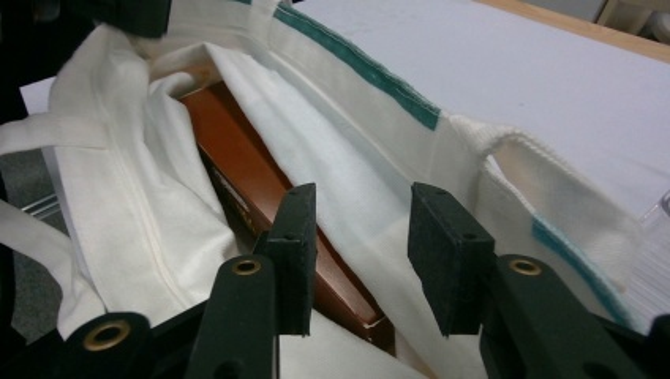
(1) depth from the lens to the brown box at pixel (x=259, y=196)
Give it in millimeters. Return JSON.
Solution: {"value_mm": 175}
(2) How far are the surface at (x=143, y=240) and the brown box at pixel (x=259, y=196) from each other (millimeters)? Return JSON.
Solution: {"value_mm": 68}
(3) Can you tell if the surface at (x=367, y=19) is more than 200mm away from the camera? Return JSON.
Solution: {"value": true}
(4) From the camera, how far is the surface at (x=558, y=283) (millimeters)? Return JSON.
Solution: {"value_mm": 63}
